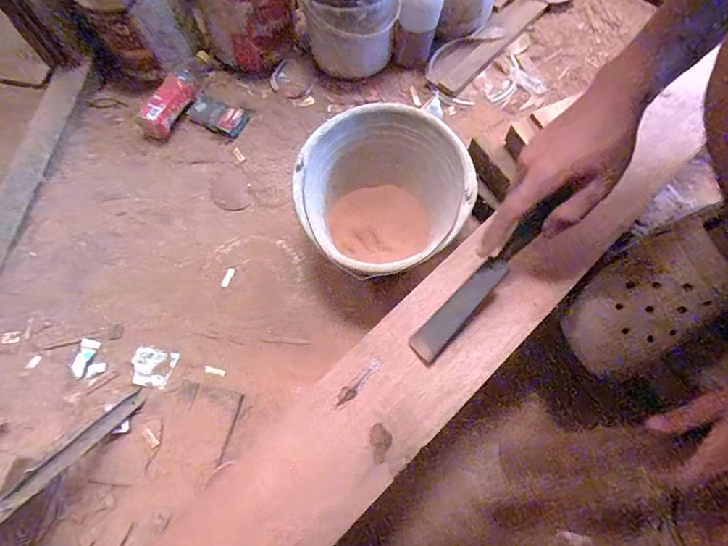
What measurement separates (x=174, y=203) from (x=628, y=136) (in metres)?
0.70

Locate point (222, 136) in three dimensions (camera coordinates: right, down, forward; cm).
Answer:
(-27.0, -26.0, 83.0)

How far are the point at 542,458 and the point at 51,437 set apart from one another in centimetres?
69.7

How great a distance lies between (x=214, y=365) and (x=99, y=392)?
0.17 m

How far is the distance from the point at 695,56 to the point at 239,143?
69.7 cm

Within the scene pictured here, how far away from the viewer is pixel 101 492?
0.59m

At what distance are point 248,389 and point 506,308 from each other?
15.66 inches

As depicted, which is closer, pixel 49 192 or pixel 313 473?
pixel 313 473

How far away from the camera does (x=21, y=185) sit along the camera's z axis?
0.75m

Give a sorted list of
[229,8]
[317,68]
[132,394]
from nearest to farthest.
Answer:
1. [132,394]
2. [229,8]
3. [317,68]

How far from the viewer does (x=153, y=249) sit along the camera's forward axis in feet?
2.47

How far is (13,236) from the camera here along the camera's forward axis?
73.0 centimetres

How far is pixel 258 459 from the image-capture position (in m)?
0.40

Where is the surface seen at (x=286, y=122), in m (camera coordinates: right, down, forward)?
(-0.151, -0.293, 0.846)

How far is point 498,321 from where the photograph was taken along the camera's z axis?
42.8cm

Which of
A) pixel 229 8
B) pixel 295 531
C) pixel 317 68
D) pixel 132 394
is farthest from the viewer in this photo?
pixel 317 68

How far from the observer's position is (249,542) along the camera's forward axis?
0.38 meters

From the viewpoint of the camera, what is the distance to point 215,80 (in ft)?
2.86

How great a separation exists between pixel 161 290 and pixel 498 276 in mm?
558

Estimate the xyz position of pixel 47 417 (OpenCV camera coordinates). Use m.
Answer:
(-0.464, 0.212, 0.638)

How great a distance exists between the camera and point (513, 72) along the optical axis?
2.790 feet

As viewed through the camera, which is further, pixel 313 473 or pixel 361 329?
pixel 361 329

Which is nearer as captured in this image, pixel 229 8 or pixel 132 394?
pixel 132 394
